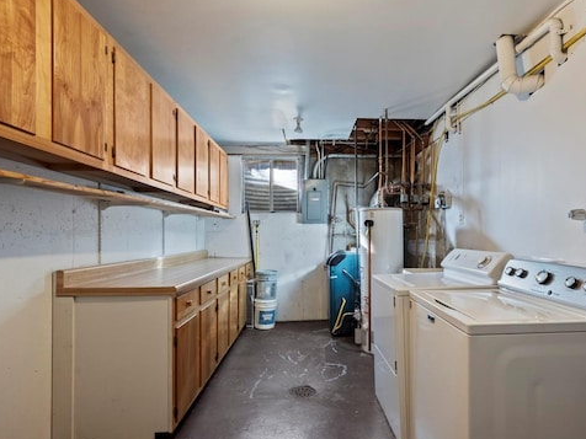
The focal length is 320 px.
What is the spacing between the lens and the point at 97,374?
6.13ft

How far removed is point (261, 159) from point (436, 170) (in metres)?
2.37

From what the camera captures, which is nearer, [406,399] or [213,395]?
[406,399]

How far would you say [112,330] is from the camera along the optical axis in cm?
190

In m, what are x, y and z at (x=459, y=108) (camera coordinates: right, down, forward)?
(1.45, -0.95, 2.63)

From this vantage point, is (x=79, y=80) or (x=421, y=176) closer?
(x=79, y=80)

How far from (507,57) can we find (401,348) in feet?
5.99

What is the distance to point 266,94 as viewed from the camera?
283 cm

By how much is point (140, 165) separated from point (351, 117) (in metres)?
2.10

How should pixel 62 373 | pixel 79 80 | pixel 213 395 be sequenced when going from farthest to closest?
pixel 213 395, pixel 62 373, pixel 79 80

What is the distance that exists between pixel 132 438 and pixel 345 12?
264 cm

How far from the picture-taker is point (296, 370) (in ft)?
9.04

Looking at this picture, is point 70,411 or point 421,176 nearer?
point 70,411

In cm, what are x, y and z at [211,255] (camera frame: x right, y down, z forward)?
(-108, 50, 448)

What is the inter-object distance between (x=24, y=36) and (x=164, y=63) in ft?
3.98

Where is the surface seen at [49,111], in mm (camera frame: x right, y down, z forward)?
(-947, -423, 1407)

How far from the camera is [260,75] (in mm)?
2519

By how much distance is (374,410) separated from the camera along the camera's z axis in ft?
6.79

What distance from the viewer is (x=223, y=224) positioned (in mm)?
4498

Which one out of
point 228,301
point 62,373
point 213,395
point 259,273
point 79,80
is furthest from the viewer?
point 259,273

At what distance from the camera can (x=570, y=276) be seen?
3.82 ft

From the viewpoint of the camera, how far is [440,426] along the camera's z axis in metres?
1.21

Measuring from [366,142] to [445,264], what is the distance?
2.19 metres
